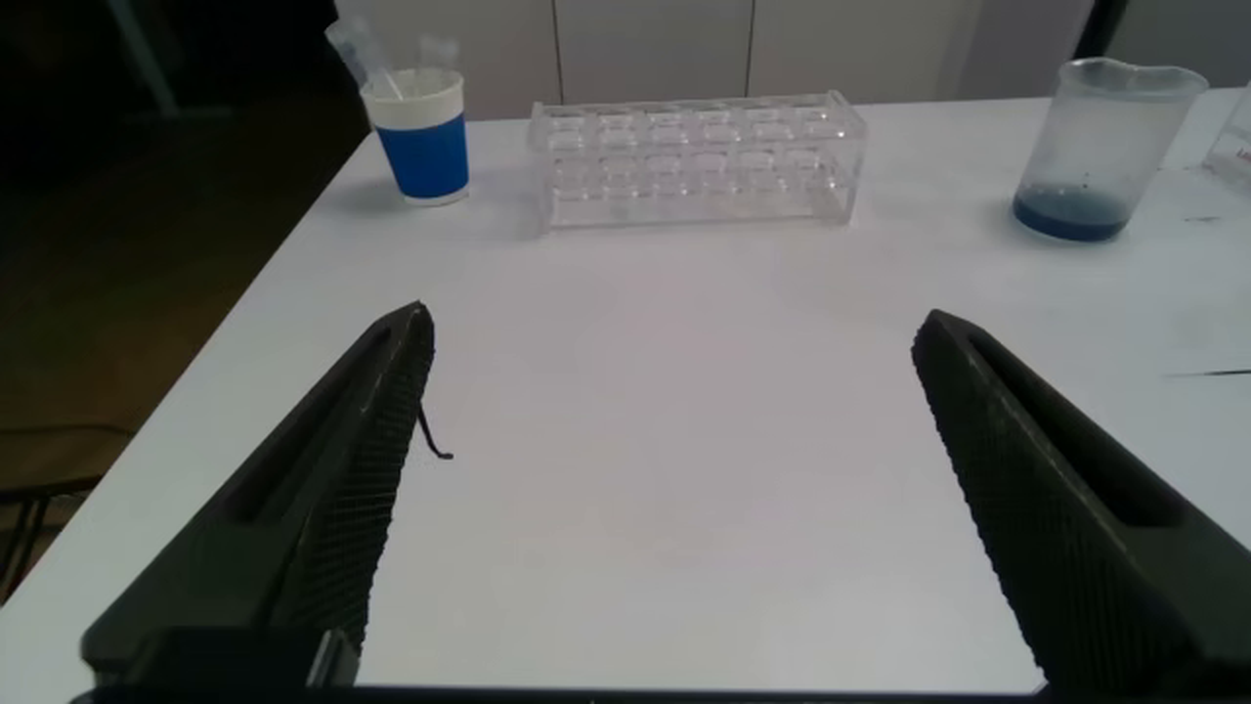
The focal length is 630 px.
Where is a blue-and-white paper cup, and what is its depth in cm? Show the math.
Location: (419, 124)
Edge pixels: (411, 71), (419, 204)
Size in pixels = √((419 - 411)² + (204 - 71)²) = 133 px
True size ≈ 10.6 cm
Distance = focal length · true size / size in pixels = 630 · 10.6 / 133 = 50.2 cm
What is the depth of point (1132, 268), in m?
0.416
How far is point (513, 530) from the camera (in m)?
0.286
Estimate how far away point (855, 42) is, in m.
1.139
